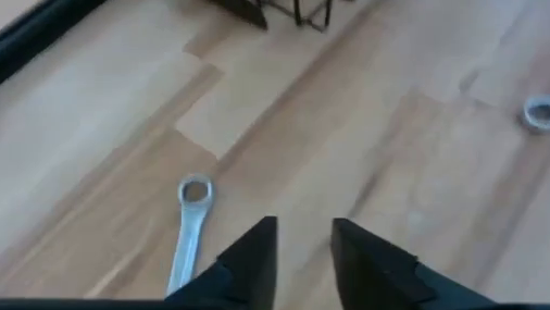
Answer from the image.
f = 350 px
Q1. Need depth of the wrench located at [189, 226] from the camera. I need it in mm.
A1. 194 millimetres

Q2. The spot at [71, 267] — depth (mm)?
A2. 193 millimetres

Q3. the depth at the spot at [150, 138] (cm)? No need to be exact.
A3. 23 centimetres

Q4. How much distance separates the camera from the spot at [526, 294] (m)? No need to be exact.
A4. 0.16 metres

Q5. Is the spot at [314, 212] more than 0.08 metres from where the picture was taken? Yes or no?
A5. yes

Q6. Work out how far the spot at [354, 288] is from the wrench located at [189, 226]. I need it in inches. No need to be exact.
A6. 5 inches

